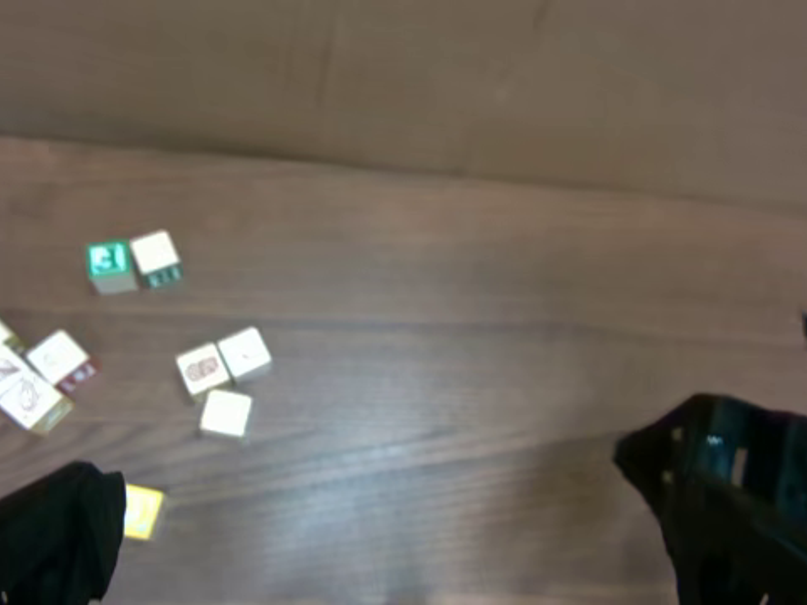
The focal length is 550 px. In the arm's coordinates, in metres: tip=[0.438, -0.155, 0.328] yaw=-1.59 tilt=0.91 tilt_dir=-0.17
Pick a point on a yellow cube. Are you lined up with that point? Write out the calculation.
Yellow cube: pixel (142, 498)
Where the gripper would land, going straight down: (278, 543)
Gap right in the image ~ -0.093 m
Gap up in the image ~ 0.025 m
Image right, in the arm's axes = (cos(yaw), sin(yaw)) = (cos(-1.59), sin(-1.59)) = (-0.019, -1.000)
Image up, in the arm's axes = (-sin(yaw), cos(yaw)) = (1.000, -0.019)
Move = gap right * image right + gap up * image up = -0.093 * (-0.019, -1.000) + 0.025 * (1.000, -0.019) = (0.027, 0.093) m
New position = tip + move = (0.438, -0.155) + (0.027, 0.093) = (0.465, -0.062) m
Distance to move = sqrt(0.027**2 + 0.093**2) = 0.097 m
Lined up (within 0.02 m)? 0.097 >= 0.02, so no
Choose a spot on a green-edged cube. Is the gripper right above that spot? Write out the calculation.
Green-edged cube: pixel (111, 274)
Where the gripper would land, going straight down: (278, 543)
Gap right in the image ~ -0.144 m
Gap up in the image ~ 0.187 m
Image right, in the arm's axes = (cos(yaw), sin(yaw)) = (cos(-1.59), sin(-1.59)) = (-0.019, -1.000)
Image up, in the arm's axes = (-sin(yaw), cos(yaw)) = (1.000, -0.019)
Move = gap right * image right + gap up * image up = -0.144 * (-0.019, -1.000) + 0.187 * (1.000, -0.019) = (0.190, 0.140) m
New position = tip + move = (0.438, -0.155) + (0.190, 0.140) = (0.628, -0.015) m
Distance to move = sqrt(0.190**2 + 0.140**2) = 0.236 m
Lined up (within 0.02 m)? 0.236 >= 0.02, so no
